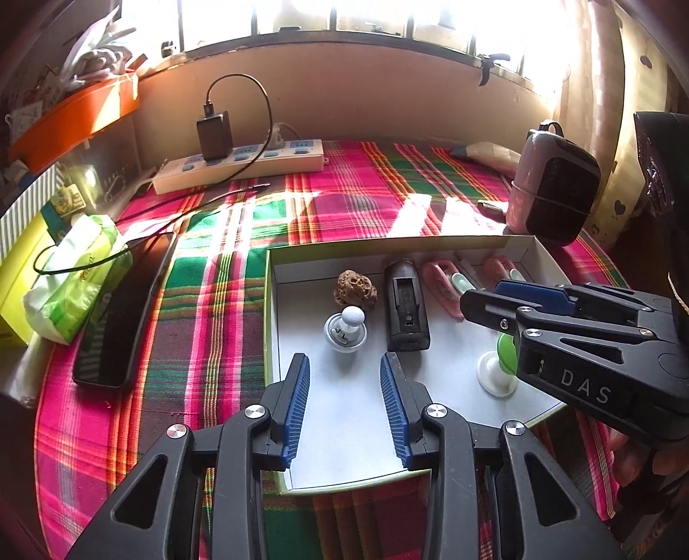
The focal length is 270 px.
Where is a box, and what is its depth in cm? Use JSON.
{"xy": [345, 444], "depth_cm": 12.6}
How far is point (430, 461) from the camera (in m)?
0.064
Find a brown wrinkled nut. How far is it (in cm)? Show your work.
Location: (355, 288)
Endpoints: (336, 285), (376, 295)
Size in pixels = sqrt((376 - 336)**2 + (295 - 285)**2) = 41 px
True size ~ 2.6 cm
Depth = focal length * true size / size in pixels = 270 * 2.6 / 41 = 17.1 cm
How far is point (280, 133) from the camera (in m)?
0.358
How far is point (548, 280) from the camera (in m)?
0.193
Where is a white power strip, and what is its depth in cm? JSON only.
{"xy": [300, 156], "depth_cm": 30.9}
